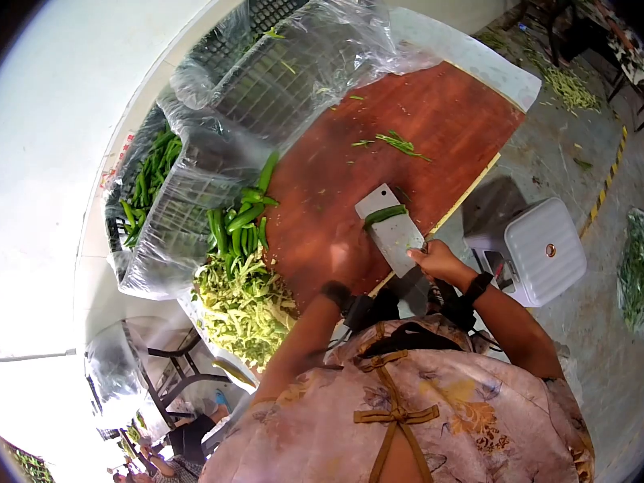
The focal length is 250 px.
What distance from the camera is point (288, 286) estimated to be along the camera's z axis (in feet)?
1.939

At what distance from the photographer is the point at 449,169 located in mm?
481

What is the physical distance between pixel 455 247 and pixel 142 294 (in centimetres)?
129.4

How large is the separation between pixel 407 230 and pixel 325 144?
29.3 centimetres

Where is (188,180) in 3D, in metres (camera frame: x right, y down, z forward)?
(-0.282, -0.131, 0.458)

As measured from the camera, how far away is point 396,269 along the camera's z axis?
0.482 metres

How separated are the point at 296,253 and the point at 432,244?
30.8 centimetres

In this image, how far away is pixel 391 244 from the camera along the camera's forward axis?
491 millimetres

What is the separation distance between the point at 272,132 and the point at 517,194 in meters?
1.286

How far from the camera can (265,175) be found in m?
0.609

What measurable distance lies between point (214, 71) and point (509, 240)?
40.64 inches

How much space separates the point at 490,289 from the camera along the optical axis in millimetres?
328

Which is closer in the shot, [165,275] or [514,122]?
[514,122]

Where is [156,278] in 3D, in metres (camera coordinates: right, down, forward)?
(-0.419, 0.087, 0.517)

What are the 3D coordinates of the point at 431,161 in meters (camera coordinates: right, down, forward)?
(0.245, -0.183, 0.500)

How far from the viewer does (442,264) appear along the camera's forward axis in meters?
0.390

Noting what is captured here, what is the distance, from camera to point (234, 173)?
559 mm

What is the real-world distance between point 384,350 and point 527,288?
23.50 inches

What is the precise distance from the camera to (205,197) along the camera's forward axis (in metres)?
0.541
